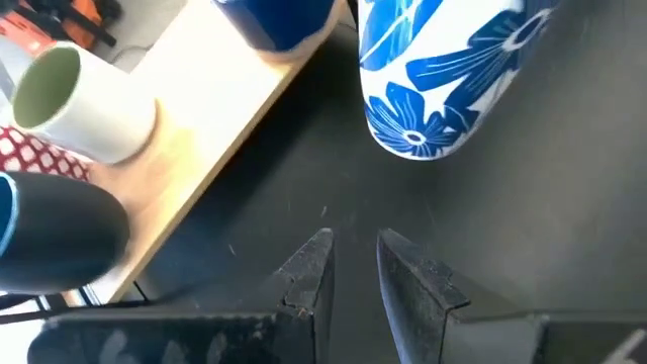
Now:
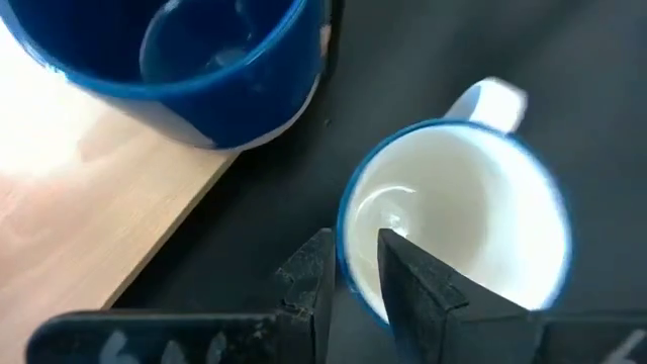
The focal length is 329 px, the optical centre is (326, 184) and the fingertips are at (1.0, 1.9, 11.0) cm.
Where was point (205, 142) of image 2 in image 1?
[271, 45]
